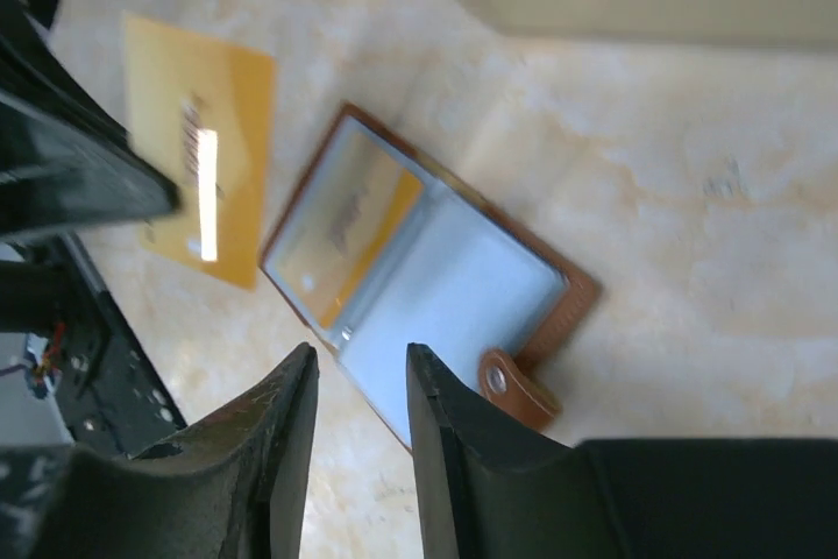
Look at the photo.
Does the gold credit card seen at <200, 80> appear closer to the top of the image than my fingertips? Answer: Yes.
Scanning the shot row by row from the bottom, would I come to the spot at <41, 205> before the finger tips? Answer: No.
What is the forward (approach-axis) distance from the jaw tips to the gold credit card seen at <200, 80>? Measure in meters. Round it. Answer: 0.07 m.
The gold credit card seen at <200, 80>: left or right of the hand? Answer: Left.
